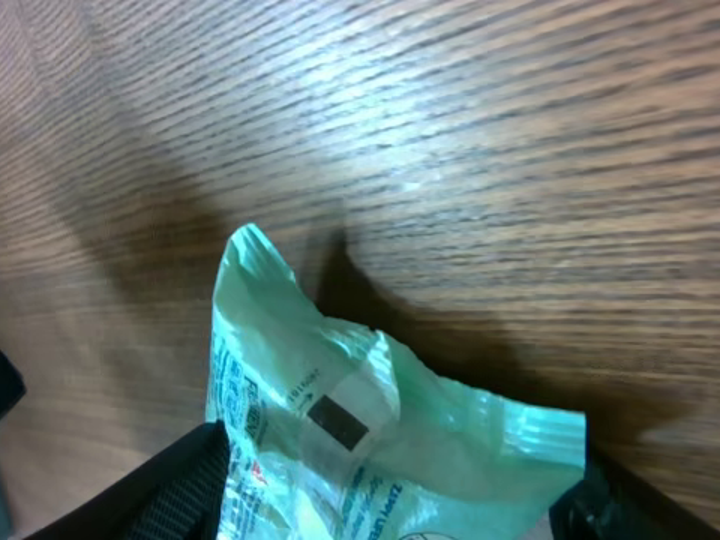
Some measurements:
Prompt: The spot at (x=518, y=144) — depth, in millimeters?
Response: 82

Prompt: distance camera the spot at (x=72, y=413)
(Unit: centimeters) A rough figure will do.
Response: 24

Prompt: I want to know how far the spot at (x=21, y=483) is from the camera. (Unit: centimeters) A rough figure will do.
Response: 33

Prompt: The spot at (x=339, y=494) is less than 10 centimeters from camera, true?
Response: yes

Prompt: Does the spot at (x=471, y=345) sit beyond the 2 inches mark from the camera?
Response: yes

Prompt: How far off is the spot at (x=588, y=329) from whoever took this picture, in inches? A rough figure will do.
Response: 3

